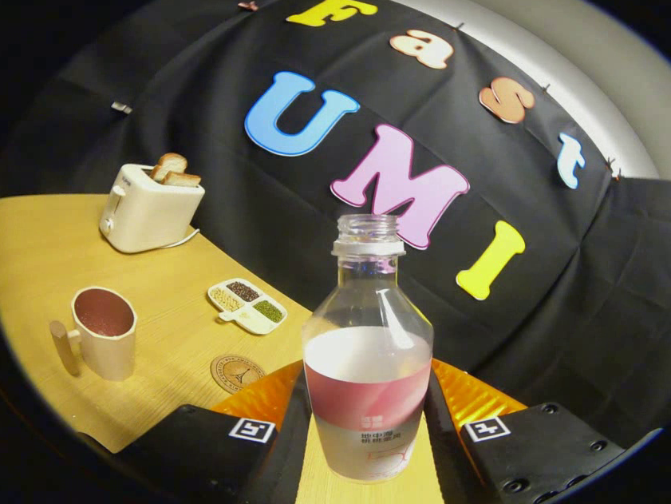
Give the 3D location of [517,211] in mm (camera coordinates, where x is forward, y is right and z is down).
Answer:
(707, 597, -159)

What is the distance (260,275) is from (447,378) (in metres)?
0.720

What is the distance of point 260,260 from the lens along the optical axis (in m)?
0.763

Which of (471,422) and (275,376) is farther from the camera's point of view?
(275,376)

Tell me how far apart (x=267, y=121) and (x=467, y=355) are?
44.21 inches

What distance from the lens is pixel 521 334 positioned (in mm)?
744

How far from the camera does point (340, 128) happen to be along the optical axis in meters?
0.692

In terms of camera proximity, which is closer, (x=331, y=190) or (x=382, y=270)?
(x=382, y=270)

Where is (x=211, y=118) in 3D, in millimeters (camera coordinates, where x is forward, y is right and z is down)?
(706, -444, -509)

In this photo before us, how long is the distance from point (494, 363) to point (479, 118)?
39.95 inches

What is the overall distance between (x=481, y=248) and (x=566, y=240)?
42.5 centimetres

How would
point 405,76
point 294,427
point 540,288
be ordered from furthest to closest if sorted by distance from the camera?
point 540,288 > point 405,76 > point 294,427

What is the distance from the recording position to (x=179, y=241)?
589 mm

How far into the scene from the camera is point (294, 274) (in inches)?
30.02

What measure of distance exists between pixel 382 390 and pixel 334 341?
31mm

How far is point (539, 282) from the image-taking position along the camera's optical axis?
738mm

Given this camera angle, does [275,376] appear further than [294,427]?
Yes

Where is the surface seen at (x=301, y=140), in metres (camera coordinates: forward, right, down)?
(0.704, -0.111, -0.375)

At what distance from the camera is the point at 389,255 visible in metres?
0.105

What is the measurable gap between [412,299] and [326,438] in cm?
69.3

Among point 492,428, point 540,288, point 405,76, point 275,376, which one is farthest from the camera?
point 540,288

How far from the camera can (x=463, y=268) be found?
73.6 cm

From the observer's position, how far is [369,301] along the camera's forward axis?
4.11 inches
